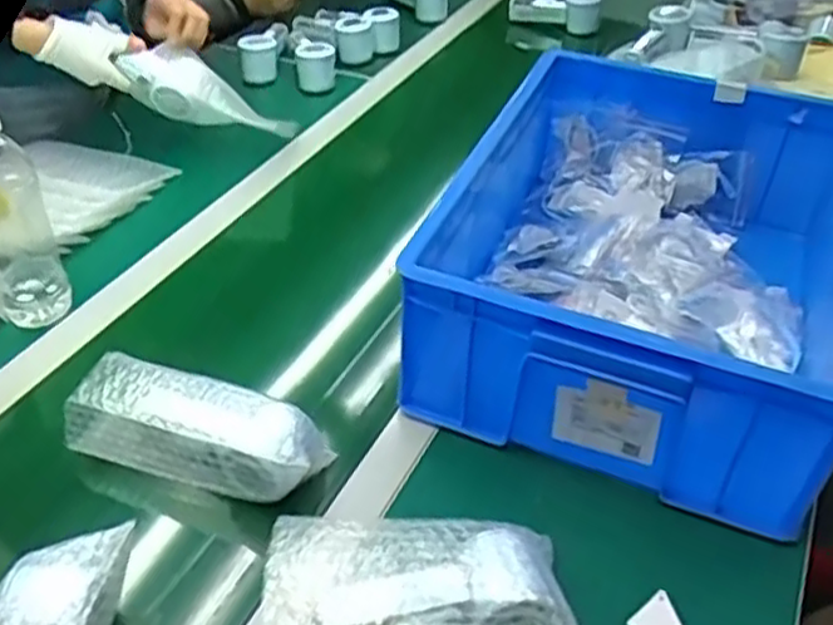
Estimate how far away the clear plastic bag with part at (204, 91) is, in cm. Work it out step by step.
Endpoints: (111, 59), (298, 131)
True size ≈ 25.0 cm
Size in the image = √((298 - 111)² + (131 - 59)²) = 200 px
Focal length ≈ 830 px
Distance from the camera = focal length × true size / size in the image = 830 × 25.0 / 200 = 103.8 cm
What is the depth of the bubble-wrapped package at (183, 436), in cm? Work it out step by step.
Endpoints: (70, 393), (325, 468)
True size ≈ 21.7 cm
Size in the image = √((325 - 70)² + (468 - 393)²) = 266 px
Distance from the camera = focal length × true size / size in the image = 830 × 21.7 / 266 = 67.7 cm
